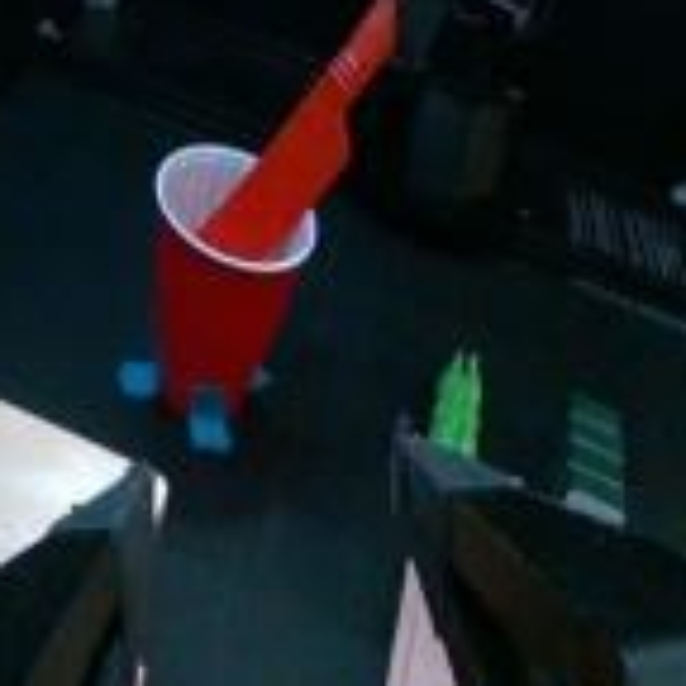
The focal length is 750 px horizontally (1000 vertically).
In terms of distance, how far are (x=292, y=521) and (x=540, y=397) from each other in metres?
0.240

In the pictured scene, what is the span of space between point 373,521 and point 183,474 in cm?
11.8

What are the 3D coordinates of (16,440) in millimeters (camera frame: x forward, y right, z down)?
(277, -126, 28)

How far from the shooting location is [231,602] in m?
0.394

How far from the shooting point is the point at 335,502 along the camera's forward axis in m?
0.461

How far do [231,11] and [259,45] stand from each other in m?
0.057

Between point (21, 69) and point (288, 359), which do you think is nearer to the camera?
point (288, 359)

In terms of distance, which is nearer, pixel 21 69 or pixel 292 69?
pixel 21 69

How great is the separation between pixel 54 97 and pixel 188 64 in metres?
0.200

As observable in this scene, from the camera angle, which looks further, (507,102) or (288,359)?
(507,102)

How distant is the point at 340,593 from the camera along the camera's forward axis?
42.0 cm

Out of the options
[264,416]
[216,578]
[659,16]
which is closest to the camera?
[216,578]

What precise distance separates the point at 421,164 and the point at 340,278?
0.159 m

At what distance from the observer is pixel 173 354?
17.62 inches

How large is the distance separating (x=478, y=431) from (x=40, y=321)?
30.1cm

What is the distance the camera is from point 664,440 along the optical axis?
0.605 metres

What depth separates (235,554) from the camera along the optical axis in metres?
0.414

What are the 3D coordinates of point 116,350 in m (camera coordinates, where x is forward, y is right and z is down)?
(0.489, -0.152, 0.004)

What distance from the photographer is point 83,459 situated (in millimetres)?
281

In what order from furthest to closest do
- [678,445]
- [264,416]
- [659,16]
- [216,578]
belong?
[659,16] > [678,445] > [264,416] > [216,578]

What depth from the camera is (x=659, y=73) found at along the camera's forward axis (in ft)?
2.963

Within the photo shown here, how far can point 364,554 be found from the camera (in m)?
0.442

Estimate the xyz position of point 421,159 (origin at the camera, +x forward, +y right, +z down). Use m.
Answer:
(0.723, 0.073, -0.130)
